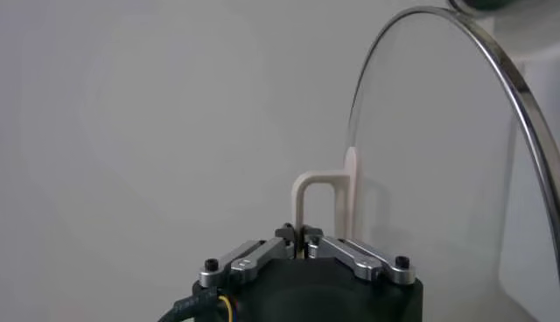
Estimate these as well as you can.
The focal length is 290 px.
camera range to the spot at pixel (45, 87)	57 centimeters
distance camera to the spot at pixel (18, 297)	62 centimeters
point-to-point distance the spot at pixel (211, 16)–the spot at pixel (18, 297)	72 centimeters
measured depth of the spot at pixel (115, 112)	56 centimeters
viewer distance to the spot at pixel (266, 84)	53 centimeters
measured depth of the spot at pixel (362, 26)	50 centimeters
